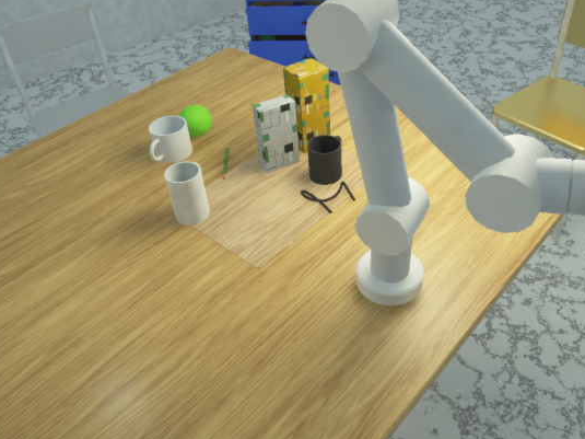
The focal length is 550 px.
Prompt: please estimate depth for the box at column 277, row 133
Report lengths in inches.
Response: approximately 48.9 in

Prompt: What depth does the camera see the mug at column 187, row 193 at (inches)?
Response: approximately 44.2 in

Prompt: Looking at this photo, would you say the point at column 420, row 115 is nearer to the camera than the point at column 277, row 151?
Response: yes

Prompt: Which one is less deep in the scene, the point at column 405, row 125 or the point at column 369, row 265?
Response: the point at column 369, row 265

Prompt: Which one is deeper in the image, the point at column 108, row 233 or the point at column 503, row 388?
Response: the point at column 503, row 388

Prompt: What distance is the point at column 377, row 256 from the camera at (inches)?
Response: approximately 37.1 in

